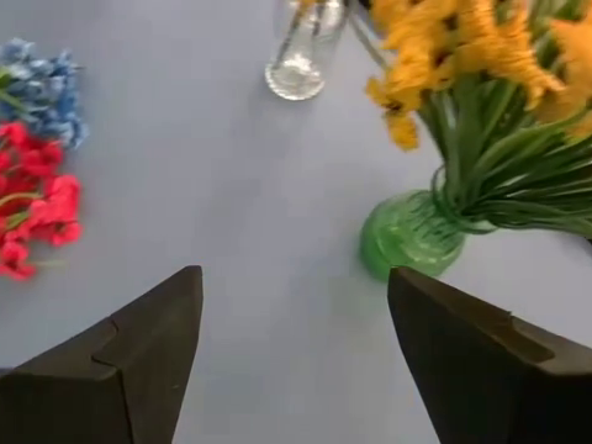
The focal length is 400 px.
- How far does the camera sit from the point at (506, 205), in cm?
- 21.5 cm
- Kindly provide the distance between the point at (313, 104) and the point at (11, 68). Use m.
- 0.285 m
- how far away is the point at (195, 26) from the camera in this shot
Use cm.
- 43.1 cm
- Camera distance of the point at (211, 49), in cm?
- 42.4 cm
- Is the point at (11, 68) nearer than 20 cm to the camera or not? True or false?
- false
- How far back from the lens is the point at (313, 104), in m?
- 0.421 m
